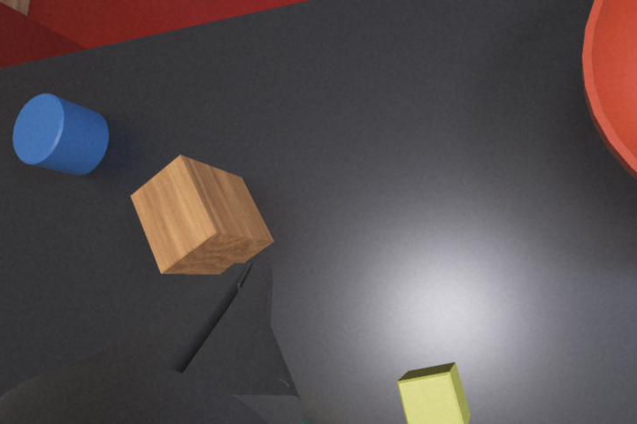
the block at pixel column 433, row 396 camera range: 181 mm
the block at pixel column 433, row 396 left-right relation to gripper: Right
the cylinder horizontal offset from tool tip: Left 160 mm
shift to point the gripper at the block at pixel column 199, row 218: Left 37 mm, then up 6 mm
